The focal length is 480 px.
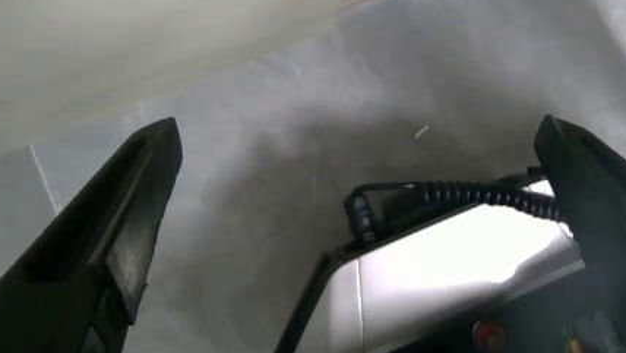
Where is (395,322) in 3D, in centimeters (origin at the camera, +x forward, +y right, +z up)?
(44.1, 7.6, -13.4)

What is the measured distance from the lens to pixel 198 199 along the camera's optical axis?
0.654 metres

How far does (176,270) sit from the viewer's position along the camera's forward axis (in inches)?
26.02

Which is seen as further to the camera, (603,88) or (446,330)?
(603,88)

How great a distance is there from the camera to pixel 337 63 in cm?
65.0

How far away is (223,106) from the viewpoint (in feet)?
2.113

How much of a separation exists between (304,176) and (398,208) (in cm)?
22.6

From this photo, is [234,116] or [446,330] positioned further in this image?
[234,116]

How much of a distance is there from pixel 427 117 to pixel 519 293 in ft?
0.951

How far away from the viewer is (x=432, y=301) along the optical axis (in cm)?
44.2

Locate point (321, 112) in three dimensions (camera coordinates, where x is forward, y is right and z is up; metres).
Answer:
(0.654, 0.012, 0.089)

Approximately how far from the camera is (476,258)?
0.439 metres

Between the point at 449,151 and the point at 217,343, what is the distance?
42.2 centimetres

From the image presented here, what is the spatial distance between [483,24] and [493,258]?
0.368m

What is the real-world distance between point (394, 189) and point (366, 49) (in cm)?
27.2

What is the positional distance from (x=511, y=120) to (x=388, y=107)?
0.180m

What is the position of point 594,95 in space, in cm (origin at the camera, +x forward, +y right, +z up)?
(67.6, 41.1, 11.7)

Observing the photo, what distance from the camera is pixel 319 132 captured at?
657mm

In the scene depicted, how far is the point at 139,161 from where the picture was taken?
0.432 feet

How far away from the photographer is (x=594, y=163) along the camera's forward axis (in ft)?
0.394

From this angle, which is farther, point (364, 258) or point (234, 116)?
point (234, 116)
